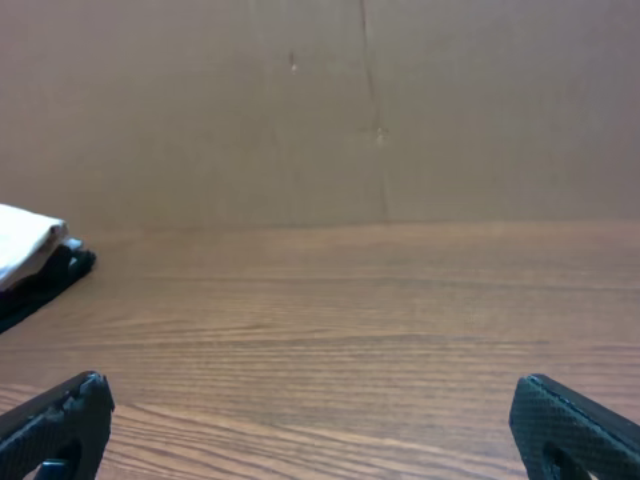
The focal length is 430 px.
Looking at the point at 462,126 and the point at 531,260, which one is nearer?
the point at 531,260

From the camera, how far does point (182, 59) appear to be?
0.606 metres

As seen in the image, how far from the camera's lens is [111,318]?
0.517 m

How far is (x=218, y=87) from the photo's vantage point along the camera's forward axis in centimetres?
61.1

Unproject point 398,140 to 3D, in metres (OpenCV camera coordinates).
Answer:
(0.104, -0.134, 0.584)

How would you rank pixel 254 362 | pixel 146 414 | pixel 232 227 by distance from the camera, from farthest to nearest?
pixel 232 227 > pixel 254 362 > pixel 146 414

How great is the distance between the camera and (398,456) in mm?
293

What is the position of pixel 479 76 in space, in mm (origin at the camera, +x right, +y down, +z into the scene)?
(191, -197, 521)

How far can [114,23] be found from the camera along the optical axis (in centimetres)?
60.6

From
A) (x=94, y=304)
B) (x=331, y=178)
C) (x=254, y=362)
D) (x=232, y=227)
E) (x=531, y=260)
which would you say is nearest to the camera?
(x=254, y=362)

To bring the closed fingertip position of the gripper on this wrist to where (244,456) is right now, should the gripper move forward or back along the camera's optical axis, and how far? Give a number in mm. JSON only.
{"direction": "forward", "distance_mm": 215}

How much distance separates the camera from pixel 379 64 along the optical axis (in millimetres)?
544

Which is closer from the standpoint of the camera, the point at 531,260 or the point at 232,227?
the point at 531,260

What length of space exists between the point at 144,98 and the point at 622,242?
2.197 ft

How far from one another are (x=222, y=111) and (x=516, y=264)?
44.6 centimetres

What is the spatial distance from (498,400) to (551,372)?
0.054 metres

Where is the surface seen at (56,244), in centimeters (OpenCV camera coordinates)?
(-36.5, 0.6, 58.8)

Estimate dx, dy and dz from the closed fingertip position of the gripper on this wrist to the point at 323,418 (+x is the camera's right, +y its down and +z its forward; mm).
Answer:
(5, 103, 238)

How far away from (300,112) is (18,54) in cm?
47.6

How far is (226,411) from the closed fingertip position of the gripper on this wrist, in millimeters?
289

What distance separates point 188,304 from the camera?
51.6 cm

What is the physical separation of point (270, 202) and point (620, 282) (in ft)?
1.519

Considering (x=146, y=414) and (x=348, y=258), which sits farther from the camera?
(x=348, y=258)

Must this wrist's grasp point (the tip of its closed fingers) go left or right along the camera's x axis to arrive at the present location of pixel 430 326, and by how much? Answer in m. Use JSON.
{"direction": "right", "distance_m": 0.107}

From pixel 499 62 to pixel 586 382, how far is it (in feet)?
1.195

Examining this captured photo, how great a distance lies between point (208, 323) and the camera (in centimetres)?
47.3

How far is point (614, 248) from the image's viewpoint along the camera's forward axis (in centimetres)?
49.2
